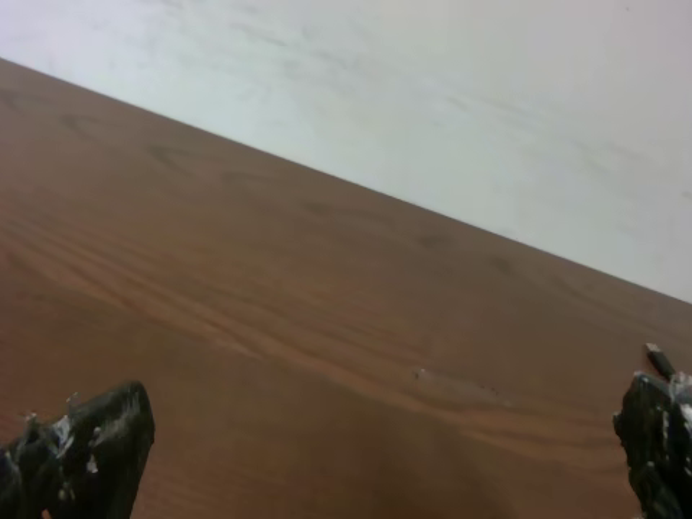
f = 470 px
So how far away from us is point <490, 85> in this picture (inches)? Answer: Point <490, 85> sits about 20.9 inches away.
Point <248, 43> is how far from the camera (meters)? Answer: Approximately 0.578 meters.
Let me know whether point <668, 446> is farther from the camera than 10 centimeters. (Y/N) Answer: N.
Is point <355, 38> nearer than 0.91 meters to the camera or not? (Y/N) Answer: Y.
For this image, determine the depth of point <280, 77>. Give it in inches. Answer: It's roughly 23.2 inches from the lens.
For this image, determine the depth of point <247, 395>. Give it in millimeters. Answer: It's roughly 301 millimeters from the lens.
